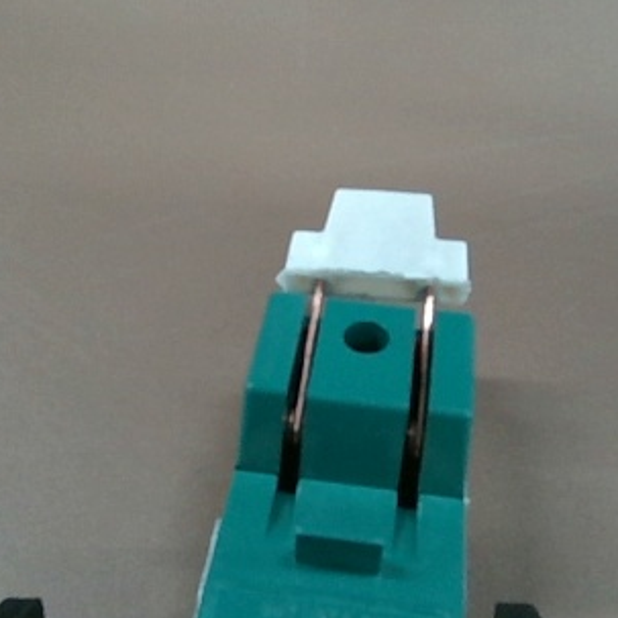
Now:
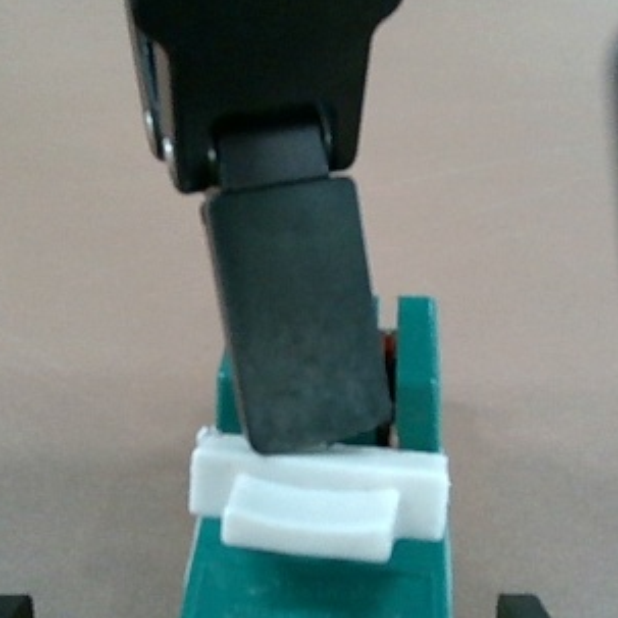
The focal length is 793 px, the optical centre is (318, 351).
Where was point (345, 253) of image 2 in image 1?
moved
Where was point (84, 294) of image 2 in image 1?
[107, 252]
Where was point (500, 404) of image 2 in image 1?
[525, 413]
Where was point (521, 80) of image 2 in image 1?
[573, 49]
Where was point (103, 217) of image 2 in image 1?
[130, 167]
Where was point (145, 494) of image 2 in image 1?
[160, 478]
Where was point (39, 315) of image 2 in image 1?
[60, 271]
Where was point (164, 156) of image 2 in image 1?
moved
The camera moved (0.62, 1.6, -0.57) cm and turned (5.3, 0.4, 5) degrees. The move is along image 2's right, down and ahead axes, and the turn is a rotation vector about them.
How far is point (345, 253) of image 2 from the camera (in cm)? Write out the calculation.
Same point in image 1: it moved, so can't triangulate
Estimated depth ~ 11.9 cm
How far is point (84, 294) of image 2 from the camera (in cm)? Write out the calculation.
Same point in image 1: (107, 252)
Lens distortion: small
Without the rotation = (107, 252) rotated by (-5.3, -0.4, -5) degrees = (98, 345)
Parallax in y = 345 - 294 = 51 px
Pixels from centre = 345 - 351 = -6 px
Depth = (focal length * move down - pixels from centre * move ahead) / parallax = (793 * 1.6 - (-6) * (-0.57)) / 51 = (1268.8 - 3.42) / 51 = 1265.38 / 51 = 24.8 cm
